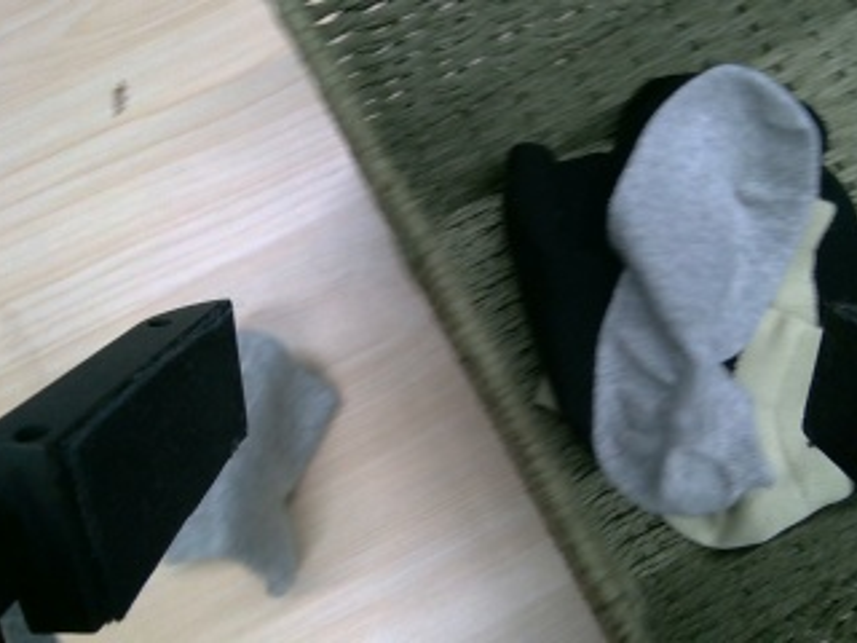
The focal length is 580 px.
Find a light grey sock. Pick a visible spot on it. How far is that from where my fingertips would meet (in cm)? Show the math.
Where the fingertips would meet: pixel (539, 332), depth ≈ 11.2 cm
Light grey sock: pixel (719, 183), depth ≈ 21.4 cm
Ahead = object depth - fingertip depth = 21.4 - 11.2 = 10.2 cm
Right of the fingertips ≈ 7.6 cm
Down from the fingertips ≈ -5.3 cm
Distance = √(ahead² + right² + down²) = √(10.2² + 7.6² + (-5.3)²) = 13.8 cm
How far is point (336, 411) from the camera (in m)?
0.244
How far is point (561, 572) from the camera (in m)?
0.237
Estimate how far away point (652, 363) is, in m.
0.200
